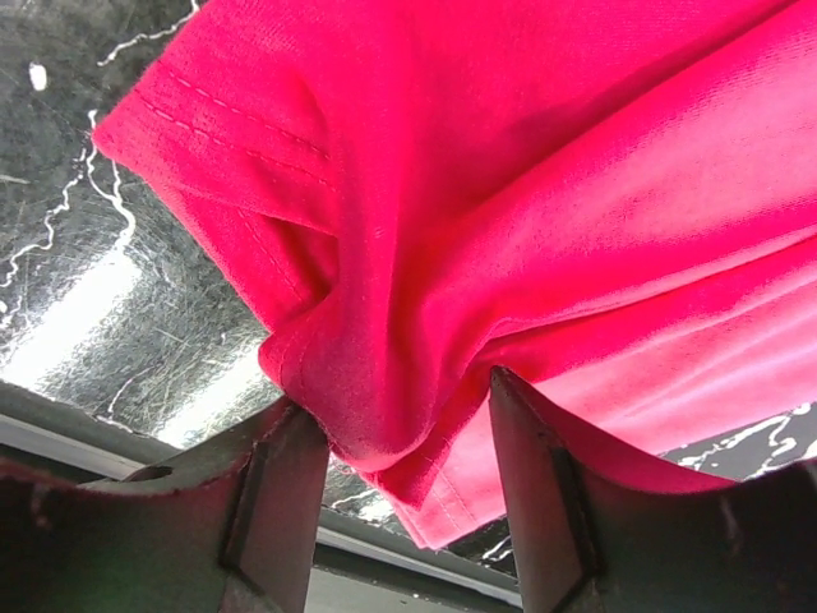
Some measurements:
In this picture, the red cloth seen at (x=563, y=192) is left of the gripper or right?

With respect to the fingers, the red cloth is located on the right.

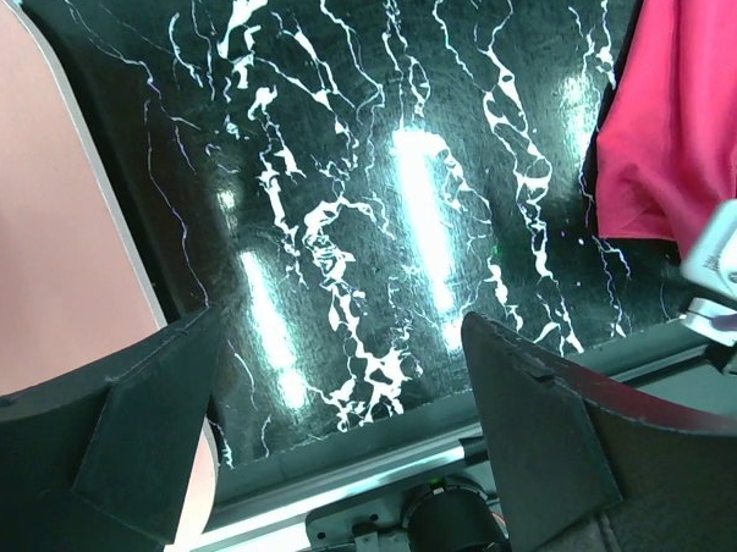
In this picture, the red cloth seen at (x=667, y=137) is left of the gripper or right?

With respect to the fingers, the red cloth is located on the right.

